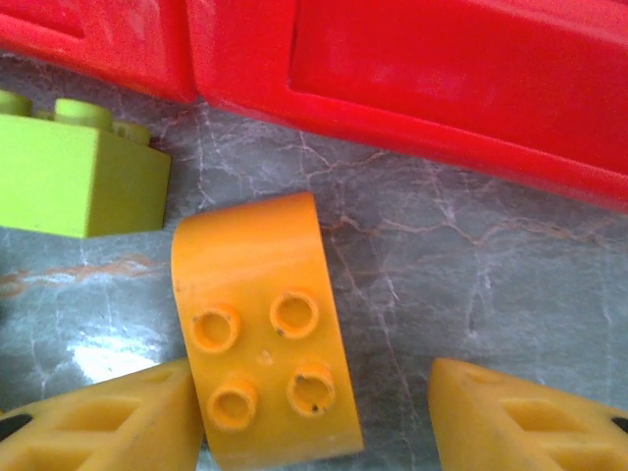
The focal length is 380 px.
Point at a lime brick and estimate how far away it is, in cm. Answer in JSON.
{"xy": [74, 172], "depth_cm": 6.4}
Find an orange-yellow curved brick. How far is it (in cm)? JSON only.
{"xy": [260, 329], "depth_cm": 7.5}
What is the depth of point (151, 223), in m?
0.090
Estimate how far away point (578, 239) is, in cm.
9.5
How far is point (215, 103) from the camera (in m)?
0.067
